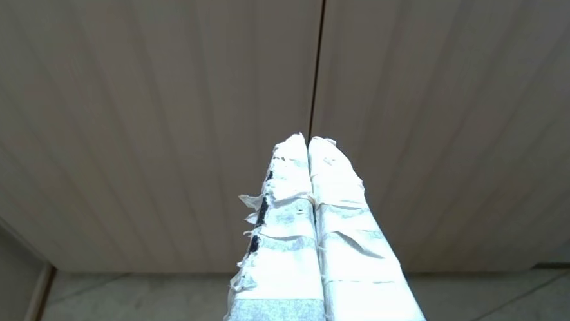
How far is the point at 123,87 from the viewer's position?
14.85 inches

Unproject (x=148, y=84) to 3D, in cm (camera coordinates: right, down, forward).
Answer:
(-12.3, -6.8, 37.3)

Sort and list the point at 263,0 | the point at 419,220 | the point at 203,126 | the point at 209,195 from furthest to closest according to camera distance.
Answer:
the point at 419,220 > the point at 209,195 > the point at 203,126 > the point at 263,0

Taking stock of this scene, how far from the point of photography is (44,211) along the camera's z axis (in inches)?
22.05

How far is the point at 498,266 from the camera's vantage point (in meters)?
0.733

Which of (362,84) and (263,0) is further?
(362,84)

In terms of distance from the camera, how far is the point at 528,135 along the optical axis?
44.3 centimetres

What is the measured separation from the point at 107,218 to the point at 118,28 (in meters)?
0.334

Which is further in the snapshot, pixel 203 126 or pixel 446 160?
pixel 446 160

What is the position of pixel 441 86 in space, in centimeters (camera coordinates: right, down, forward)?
(14.1, -6.6, 38.4)

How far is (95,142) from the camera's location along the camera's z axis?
439mm

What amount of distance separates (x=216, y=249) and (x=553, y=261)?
616 mm

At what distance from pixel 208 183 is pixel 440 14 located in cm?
31.2

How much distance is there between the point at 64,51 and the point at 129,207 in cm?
26.0

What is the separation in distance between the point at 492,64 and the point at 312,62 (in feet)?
0.505

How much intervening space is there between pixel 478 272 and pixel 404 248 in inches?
7.39

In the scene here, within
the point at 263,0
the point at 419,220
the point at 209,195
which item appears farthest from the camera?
the point at 419,220

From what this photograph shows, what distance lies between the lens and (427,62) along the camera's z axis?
1.182 ft

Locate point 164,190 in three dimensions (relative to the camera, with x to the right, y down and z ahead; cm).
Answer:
(-15.2, 3.8, 51.9)

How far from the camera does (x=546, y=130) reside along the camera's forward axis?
0.436m

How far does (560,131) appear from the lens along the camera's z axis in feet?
1.436

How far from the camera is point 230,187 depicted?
51.6 cm

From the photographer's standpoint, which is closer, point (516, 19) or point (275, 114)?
point (516, 19)
